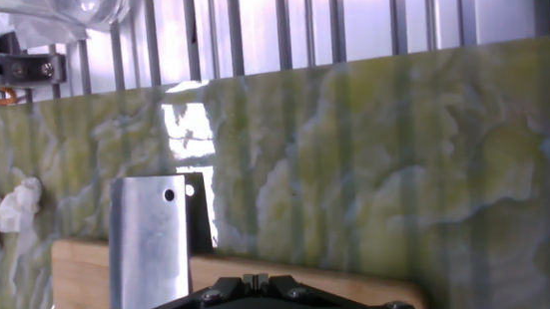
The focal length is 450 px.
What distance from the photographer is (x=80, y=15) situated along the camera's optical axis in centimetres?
38.4

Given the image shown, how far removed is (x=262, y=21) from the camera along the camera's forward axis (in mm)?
335

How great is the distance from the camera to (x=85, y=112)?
0.414 m

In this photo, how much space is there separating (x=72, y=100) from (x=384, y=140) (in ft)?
0.953

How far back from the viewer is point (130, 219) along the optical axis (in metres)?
0.379

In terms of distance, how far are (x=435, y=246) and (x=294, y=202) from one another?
10.0cm

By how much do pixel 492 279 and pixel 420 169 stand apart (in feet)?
0.258

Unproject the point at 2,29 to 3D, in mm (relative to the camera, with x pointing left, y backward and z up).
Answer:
(263, -431, 121)

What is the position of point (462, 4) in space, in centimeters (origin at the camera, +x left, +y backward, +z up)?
(-11.3, -27.8, 9.1)

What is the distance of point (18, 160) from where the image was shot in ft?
1.500

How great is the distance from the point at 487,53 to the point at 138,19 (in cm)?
27.1

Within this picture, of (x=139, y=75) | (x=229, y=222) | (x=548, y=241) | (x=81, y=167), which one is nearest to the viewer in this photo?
(x=548, y=241)

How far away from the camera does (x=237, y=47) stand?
34.5cm

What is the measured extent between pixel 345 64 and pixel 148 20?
0.580ft

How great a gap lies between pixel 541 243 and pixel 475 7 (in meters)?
0.145

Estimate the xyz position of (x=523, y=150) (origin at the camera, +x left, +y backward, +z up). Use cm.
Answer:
(-14.5, -26.9, 0.3)

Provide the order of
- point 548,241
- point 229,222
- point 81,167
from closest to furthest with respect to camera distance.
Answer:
point 548,241 < point 229,222 < point 81,167

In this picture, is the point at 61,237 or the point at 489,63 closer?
the point at 489,63

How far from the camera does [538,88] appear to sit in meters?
0.263

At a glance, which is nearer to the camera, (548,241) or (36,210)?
(548,241)

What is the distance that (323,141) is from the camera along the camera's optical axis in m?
0.320

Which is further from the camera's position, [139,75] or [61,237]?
[61,237]

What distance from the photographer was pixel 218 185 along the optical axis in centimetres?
36.0
